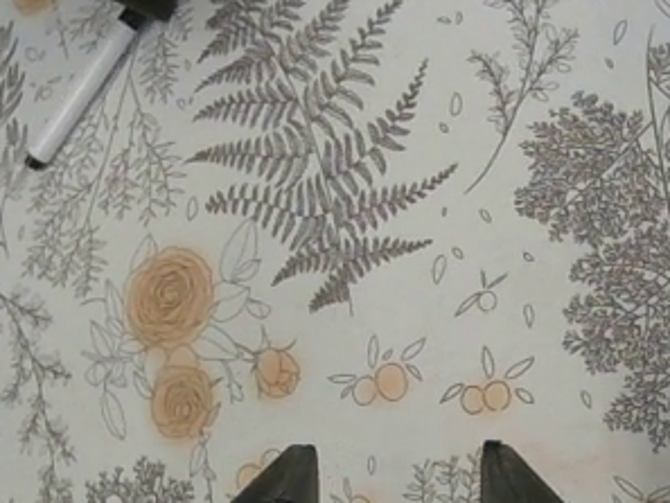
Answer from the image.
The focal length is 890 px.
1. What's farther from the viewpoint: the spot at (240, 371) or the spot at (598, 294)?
the spot at (240, 371)
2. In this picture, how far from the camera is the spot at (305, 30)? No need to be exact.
351 millimetres
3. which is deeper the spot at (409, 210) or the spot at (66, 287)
the spot at (66, 287)
